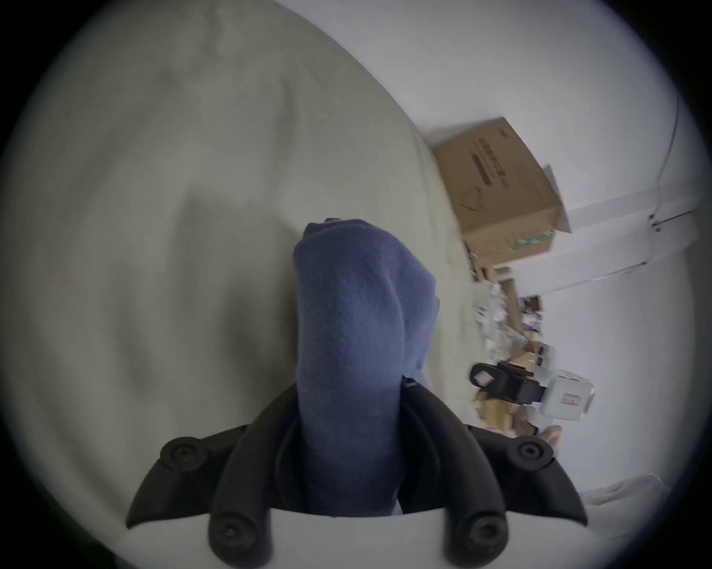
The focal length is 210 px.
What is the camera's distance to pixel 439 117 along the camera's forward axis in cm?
79.6

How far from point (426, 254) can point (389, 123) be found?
1.313 ft

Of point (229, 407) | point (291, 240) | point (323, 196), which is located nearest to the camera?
point (229, 407)

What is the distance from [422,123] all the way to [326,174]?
1.034 metres

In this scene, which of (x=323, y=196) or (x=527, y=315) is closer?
(x=323, y=196)

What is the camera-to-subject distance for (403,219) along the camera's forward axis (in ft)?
1.113

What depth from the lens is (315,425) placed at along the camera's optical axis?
0.216ft

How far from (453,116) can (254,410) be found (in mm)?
1289

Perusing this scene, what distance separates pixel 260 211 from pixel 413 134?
2.850 ft

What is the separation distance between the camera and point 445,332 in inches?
14.96

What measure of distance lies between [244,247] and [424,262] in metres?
0.309

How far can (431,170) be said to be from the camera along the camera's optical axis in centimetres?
72.5

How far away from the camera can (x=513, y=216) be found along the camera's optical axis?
68.3 centimetres

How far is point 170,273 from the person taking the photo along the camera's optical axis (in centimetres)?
8.6

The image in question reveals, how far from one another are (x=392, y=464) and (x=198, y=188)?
0.594 feet

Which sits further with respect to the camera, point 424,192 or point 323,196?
point 424,192

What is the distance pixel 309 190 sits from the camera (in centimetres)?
18.2

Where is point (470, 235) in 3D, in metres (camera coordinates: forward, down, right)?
(0.824, -0.218, 0.498)

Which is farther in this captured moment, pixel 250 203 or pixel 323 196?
pixel 323 196

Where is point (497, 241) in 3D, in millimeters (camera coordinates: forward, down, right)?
(852, -211, 673)

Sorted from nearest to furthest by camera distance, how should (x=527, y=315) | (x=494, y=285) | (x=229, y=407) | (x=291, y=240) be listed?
(x=229, y=407) < (x=291, y=240) < (x=494, y=285) < (x=527, y=315)

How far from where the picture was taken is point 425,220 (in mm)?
436

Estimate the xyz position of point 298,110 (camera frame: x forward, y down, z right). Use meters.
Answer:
(0.193, -0.214, -0.070)
